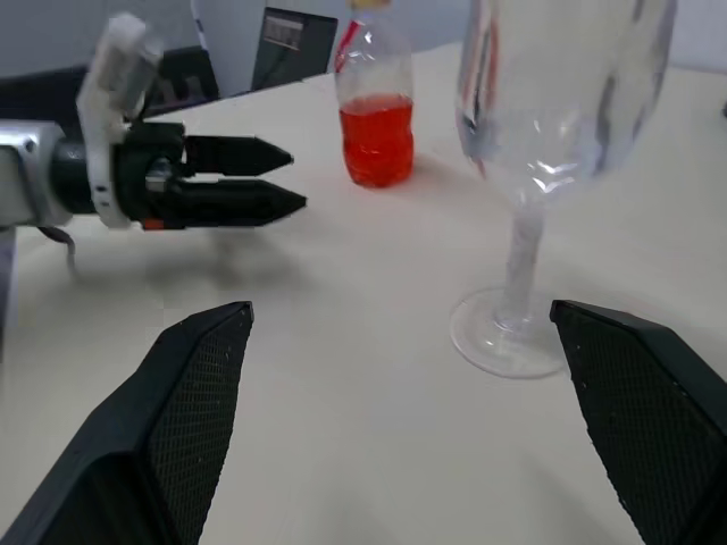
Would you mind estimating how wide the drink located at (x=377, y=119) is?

6.1 centimetres.

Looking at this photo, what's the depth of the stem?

23.9 centimetres.

